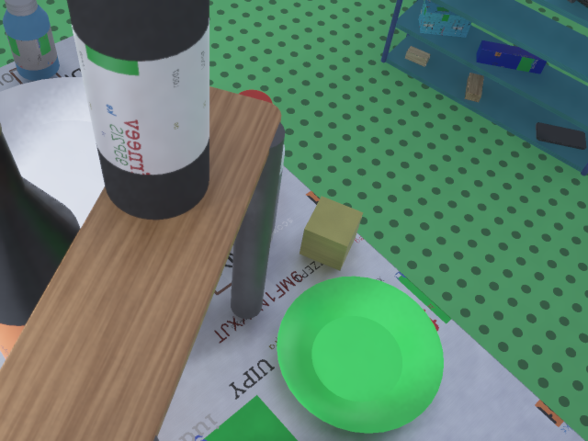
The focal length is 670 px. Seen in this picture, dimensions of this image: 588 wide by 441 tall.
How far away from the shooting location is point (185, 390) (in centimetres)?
55.7

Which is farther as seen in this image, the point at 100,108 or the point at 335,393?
the point at 335,393

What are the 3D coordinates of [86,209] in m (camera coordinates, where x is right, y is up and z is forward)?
(-0.199, 0.011, 0.646)

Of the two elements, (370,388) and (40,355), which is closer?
(40,355)

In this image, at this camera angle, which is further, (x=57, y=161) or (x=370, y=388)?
(x=57, y=161)

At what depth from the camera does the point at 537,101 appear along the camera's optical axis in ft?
6.13

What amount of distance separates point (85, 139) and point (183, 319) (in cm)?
41.0

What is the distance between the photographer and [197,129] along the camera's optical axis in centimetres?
33.4

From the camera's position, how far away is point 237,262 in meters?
0.53

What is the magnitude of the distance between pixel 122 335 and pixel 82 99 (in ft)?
1.48

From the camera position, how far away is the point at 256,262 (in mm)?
524

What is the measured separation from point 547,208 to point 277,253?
54.74 inches

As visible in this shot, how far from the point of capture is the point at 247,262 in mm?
523

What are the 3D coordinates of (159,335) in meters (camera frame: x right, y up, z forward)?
(-0.067, -0.057, 0.335)

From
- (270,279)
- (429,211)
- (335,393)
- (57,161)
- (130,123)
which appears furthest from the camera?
(429,211)

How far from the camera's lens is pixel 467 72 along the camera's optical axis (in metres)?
2.11

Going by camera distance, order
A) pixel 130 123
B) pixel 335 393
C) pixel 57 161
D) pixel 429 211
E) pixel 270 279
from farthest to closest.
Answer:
pixel 429 211 → pixel 57 161 → pixel 270 279 → pixel 335 393 → pixel 130 123

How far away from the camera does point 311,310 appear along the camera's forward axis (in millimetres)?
597

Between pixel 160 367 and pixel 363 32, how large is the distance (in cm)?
200.7

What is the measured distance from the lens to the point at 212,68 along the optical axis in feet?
6.63

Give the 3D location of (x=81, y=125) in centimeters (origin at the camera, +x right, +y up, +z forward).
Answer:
(-22.3, 10.0, 70.6)

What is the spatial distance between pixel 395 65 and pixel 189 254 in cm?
184.7

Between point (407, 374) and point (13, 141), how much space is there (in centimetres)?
45.0
